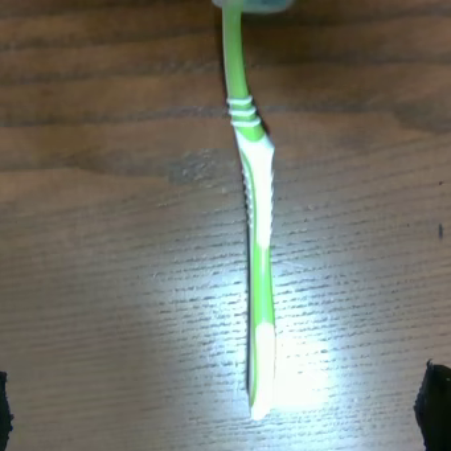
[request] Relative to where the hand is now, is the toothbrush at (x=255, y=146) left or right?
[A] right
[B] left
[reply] A
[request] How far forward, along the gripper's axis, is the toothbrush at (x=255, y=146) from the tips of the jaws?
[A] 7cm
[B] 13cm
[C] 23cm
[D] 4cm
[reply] A
